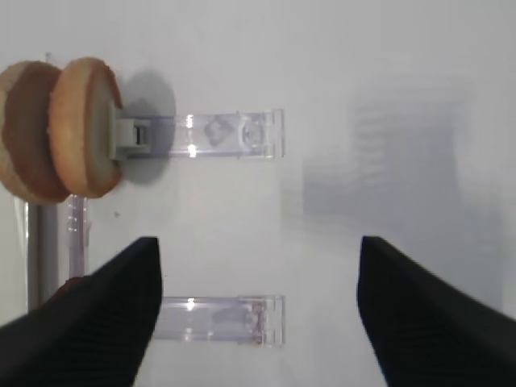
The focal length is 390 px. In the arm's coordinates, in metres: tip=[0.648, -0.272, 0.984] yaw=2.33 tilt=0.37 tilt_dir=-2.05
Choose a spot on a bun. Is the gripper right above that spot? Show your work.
Bun: at (85, 90)
Where the gripper would land: (288, 205)
Gap right in the image: about -0.117 m
Gap up in the image: about 0.075 m
Image right, in the arm's axes = (cos(yaw), sin(yaw)) = (cos(2.33), sin(2.33)) = (-0.688, 0.725)
Image up, in the arm's axes = (-sin(yaw), cos(yaw)) = (-0.725, -0.688)
Move = gap right * image right + gap up * image up = -0.117 * (-0.688, 0.725) + 0.075 * (-0.725, -0.688) = (0.026, -0.136) m
Goal = tip + move = (0.648, -0.272) + (0.026, -0.136) = (0.674, -0.408) m
Distance to move = sqrt(0.026^2 + (-0.136)^2) = 0.138 m
Lined up (within 0.02 m)? 0.138 >= 0.02, so no
